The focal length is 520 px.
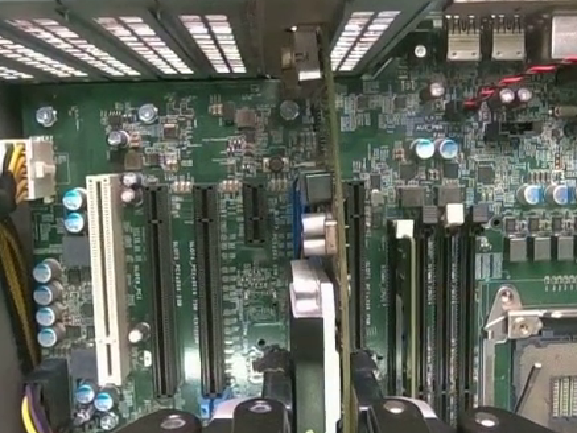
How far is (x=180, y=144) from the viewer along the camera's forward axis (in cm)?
21.8

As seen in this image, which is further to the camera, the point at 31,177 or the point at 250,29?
the point at 31,177

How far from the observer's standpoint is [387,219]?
0.222 m

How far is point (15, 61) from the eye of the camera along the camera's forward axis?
16.8 centimetres

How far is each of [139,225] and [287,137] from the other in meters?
0.072

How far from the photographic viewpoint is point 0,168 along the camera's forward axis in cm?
19.0

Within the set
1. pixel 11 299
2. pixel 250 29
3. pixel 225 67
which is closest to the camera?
pixel 250 29

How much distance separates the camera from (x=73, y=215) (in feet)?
0.698

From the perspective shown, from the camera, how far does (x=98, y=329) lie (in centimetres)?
21.1

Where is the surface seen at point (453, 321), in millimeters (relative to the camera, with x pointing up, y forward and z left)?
(-46, 227, -72)

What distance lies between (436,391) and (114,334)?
0.140 meters

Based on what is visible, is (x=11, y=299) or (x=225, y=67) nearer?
(x=225, y=67)

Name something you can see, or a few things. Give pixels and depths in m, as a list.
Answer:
- green motherboard (206, 145): 0.218 m
- gpu (317, 411): 0.135 m

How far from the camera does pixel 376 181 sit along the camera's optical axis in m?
0.222

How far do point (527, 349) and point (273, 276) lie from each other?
0.382ft

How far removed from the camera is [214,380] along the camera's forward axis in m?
0.224

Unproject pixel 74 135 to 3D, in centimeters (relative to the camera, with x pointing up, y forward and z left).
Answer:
(3.4, 21.7, 8.9)

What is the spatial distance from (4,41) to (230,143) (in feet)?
0.312
